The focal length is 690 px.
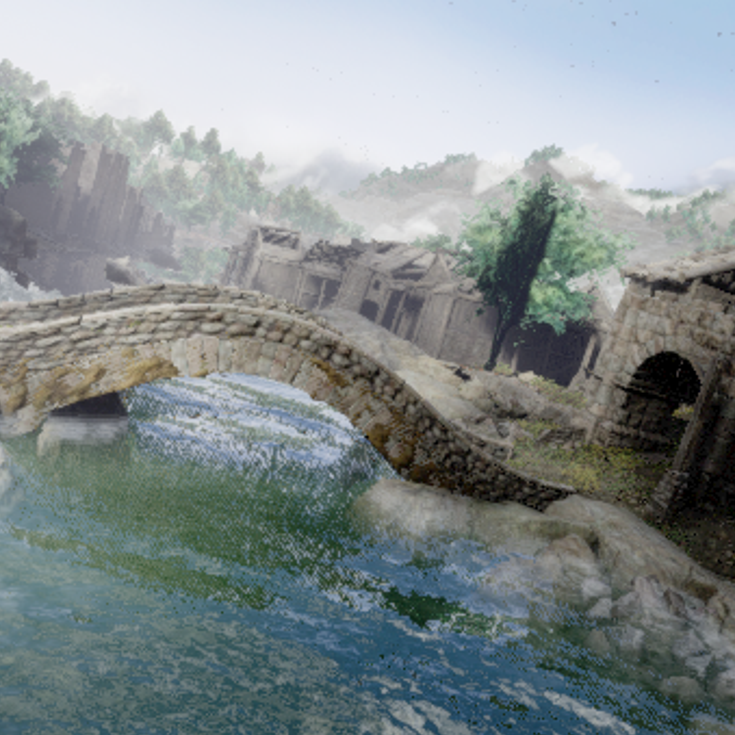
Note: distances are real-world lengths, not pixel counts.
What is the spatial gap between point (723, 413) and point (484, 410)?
37.1 feet

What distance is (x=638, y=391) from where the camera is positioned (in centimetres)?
2638

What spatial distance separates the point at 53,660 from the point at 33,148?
2412 inches

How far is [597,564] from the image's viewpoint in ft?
58.1

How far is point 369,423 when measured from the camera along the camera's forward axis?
61.8 ft

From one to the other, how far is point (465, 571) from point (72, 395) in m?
10.3

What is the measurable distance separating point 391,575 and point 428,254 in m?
52.3

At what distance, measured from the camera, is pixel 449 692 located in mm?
12568

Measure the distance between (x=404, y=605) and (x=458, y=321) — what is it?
1502 inches

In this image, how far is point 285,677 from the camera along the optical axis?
39.1 feet

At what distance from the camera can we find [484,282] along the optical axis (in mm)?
40670

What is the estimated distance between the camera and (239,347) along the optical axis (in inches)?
679

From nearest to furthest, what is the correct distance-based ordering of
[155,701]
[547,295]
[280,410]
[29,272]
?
[155,701], [280,410], [547,295], [29,272]

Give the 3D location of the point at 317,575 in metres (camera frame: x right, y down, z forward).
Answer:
(-1.09, 4.55, 15.66)

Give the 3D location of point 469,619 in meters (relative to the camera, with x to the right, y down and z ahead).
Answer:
(2.17, 5.30, 15.15)

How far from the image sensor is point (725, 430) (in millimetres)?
21881

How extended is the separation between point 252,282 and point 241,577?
213ft

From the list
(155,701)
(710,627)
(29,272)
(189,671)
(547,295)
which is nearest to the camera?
(155,701)

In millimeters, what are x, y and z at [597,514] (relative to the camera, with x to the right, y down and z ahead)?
(6610, 4178, 20247)

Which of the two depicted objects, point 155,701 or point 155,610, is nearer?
point 155,701

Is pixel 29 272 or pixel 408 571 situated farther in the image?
pixel 29 272

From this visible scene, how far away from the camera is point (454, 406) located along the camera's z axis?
99.9 feet

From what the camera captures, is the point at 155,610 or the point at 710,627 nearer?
the point at 155,610
